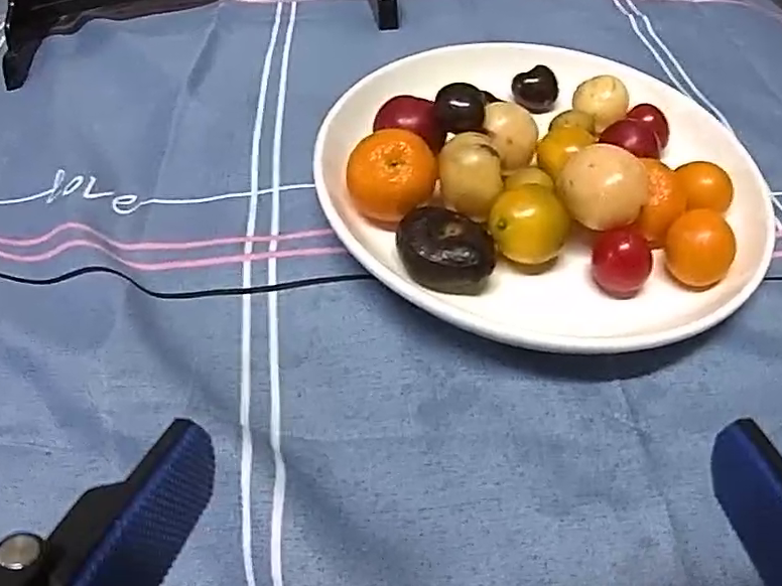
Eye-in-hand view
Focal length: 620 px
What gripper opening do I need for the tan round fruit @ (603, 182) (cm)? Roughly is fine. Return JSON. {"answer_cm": 4}
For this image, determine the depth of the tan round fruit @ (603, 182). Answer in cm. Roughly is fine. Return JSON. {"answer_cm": 30}
